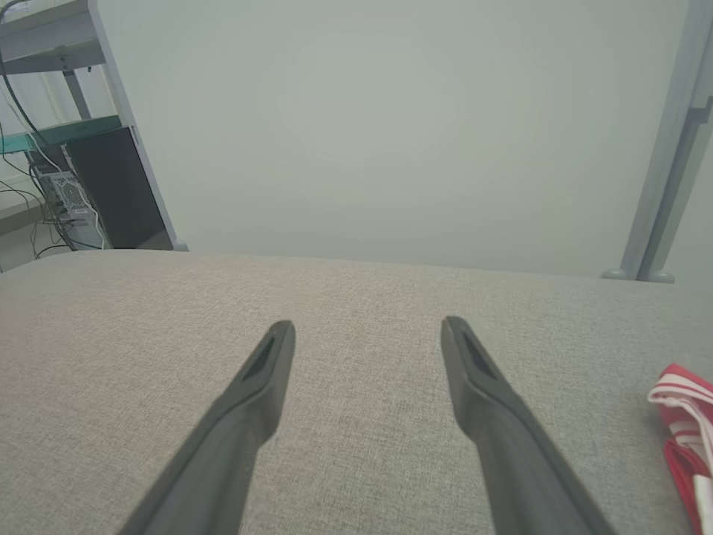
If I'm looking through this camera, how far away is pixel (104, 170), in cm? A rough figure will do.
The camera is 149 centimeters from pixel (104, 170).
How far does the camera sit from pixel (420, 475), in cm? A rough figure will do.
Estimated at 17 centimeters.
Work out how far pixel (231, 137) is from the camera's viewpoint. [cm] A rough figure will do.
It's 76 centimeters away.
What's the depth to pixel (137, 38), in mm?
I'd say 729 millimeters.
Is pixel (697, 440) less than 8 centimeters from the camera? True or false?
False.
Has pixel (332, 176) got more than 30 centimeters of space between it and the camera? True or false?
True.
